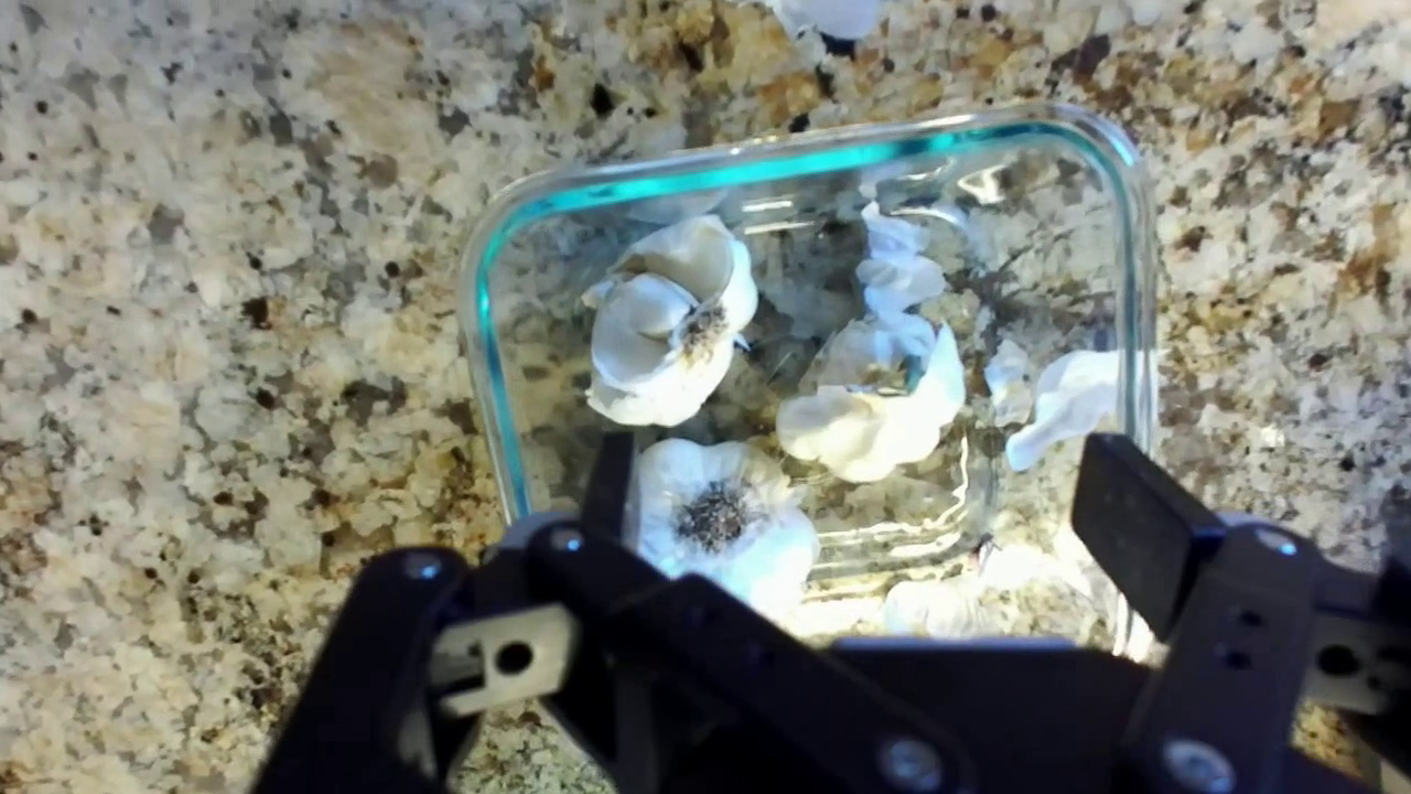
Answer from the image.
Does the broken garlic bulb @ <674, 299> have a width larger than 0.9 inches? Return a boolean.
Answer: True
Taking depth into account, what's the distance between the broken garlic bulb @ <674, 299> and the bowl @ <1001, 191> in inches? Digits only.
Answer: 4.2
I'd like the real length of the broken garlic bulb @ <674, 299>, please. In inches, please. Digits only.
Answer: 2.5
